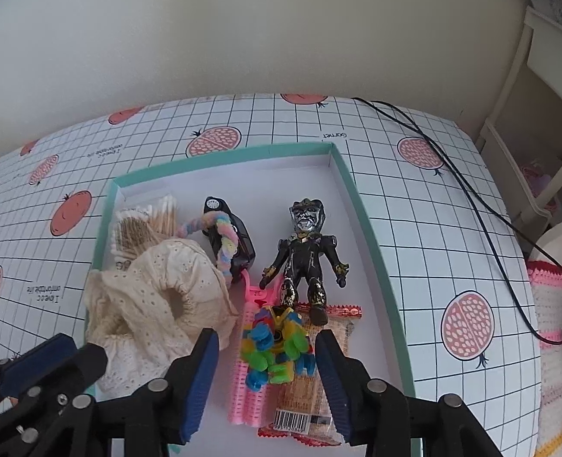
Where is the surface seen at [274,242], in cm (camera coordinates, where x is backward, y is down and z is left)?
(-22.2, 1.2, 0.6)

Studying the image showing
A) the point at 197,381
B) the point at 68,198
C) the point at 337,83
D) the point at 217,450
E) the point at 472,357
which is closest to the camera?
the point at 197,381

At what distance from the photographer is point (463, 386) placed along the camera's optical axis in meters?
0.153

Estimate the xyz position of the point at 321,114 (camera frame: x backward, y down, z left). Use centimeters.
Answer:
(-33.2, -15.4, -5.5)

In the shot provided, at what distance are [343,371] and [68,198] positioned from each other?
0.365 m

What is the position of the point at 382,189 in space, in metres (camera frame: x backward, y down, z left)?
(-0.261, -0.042, -0.105)

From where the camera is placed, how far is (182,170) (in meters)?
0.248

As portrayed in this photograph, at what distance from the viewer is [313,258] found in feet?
0.562

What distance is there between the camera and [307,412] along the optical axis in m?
0.129

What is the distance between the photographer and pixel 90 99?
0.388 m

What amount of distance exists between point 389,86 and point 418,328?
0.385 meters

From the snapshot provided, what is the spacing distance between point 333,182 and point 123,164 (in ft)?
0.837

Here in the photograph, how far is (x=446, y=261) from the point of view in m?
0.217

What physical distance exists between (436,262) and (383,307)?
84 millimetres

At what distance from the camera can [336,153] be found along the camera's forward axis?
9.68 inches

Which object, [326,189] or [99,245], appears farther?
[326,189]

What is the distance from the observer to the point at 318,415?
0.418 ft

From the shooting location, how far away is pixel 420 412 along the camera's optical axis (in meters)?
0.060

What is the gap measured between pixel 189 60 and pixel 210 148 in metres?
0.210

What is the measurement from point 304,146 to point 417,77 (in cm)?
29.4

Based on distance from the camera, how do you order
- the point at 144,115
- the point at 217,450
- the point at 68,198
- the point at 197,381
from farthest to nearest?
the point at 144,115 → the point at 68,198 → the point at 217,450 → the point at 197,381

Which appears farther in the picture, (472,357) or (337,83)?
(337,83)

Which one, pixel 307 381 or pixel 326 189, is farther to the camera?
pixel 326 189
